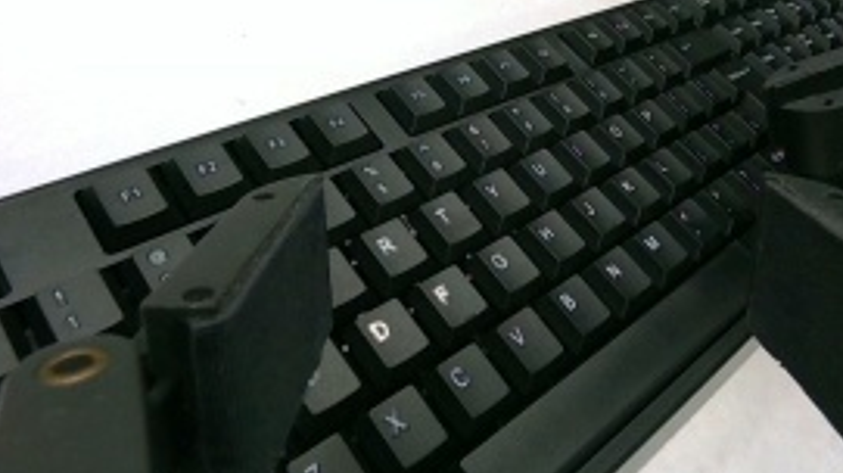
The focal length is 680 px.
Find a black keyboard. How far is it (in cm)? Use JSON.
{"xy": [539, 166], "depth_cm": 20.5}
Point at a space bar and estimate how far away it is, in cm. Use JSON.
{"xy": [524, 462], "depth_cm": 14.7}
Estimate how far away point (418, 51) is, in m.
0.26
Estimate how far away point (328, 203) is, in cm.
17.2
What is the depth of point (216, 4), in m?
0.24
